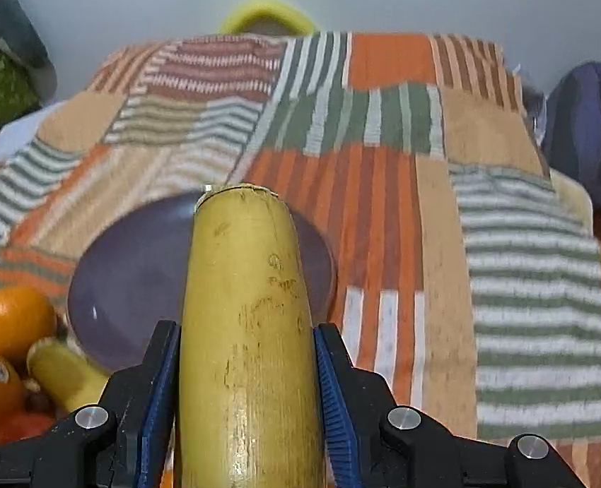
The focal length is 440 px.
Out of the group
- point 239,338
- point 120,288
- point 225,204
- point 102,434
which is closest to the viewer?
point 102,434

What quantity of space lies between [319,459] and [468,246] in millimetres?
273

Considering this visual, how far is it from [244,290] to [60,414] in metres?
0.212

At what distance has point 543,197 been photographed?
0.384m

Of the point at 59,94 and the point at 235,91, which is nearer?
the point at 235,91

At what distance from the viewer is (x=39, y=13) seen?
128.7cm

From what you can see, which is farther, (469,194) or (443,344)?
(469,194)

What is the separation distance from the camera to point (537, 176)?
41.2 cm

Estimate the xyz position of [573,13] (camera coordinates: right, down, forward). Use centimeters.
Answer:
(91.6, -72.0, 106.9)

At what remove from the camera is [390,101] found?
0.470 metres

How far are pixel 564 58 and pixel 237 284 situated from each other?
154.7 cm

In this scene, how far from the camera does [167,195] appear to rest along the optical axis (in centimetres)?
39.8

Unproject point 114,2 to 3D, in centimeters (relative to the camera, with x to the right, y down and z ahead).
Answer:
(-62.9, -85.0, 126.0)

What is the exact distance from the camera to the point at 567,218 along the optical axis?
1.128ft

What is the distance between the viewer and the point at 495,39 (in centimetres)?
120.1

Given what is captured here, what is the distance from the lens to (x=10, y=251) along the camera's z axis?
353 mm

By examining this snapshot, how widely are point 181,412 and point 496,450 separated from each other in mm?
68

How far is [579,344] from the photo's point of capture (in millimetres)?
251

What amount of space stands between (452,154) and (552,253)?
16.3 cm

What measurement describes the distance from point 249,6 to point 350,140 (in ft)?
3.441

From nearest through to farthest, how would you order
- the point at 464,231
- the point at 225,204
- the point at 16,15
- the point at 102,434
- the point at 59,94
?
the point at 102,434
the point at 225,204
the point at 464,231
the point at 16,15
the point at 59,94

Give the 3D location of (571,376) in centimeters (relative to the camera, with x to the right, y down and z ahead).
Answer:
(17.9, 8.6, 23.6)

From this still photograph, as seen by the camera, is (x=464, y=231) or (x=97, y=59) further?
(x=97, y=59)
